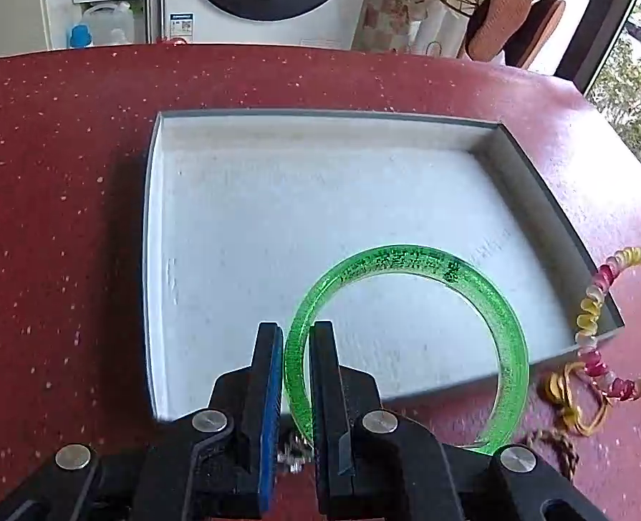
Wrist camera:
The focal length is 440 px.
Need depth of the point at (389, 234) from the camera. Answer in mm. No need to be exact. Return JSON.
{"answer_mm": 297}
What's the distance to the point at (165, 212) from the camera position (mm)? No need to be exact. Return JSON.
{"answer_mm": 273}
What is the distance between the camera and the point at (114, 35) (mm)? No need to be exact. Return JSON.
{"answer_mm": 1008}
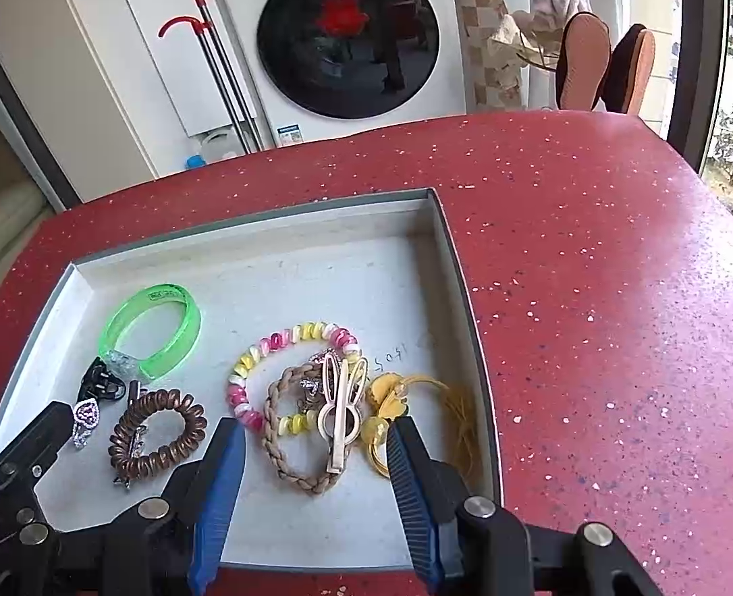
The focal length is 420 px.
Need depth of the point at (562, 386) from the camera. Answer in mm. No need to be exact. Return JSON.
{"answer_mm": 192}
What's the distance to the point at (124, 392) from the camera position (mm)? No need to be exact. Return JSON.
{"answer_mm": 221}
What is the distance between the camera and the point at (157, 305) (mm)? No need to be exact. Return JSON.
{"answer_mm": 271}
